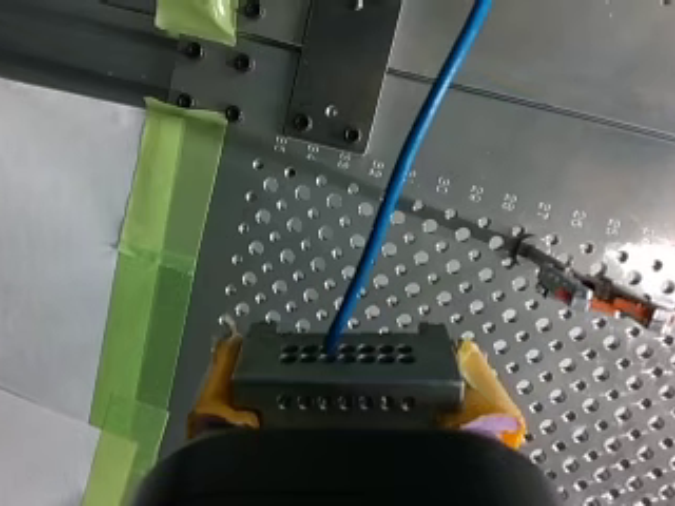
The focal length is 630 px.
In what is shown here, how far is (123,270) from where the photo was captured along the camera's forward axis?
1.328ft

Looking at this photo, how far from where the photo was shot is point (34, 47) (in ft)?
1.317

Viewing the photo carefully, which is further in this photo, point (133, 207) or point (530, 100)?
point (133, 207)

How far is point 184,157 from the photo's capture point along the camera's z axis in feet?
1.282

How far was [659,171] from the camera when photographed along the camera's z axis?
1.188 ft

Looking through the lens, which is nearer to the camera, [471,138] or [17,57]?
[471,138]

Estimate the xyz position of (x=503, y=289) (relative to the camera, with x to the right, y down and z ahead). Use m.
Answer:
(0.099, 0.022, 0.379)

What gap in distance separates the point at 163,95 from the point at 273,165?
0.080 metres

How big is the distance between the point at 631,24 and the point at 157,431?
376mm

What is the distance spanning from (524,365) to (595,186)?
113 mm

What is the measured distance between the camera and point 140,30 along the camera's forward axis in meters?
0.391

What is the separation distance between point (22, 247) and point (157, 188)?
101mm

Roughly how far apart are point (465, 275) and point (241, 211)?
142 mm

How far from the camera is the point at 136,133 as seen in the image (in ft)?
1.292

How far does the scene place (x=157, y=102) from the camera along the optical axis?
38.7 centimetres

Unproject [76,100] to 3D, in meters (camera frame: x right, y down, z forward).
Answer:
(-0.160, -0.094, 0.396)

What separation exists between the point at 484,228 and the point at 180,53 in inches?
8.21

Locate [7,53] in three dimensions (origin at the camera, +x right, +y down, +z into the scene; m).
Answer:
(-0.207, -0.125, 0.404)

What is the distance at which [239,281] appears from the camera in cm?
39.7

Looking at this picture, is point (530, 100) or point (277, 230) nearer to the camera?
point (530, 100)

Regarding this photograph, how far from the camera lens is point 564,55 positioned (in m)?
0.360
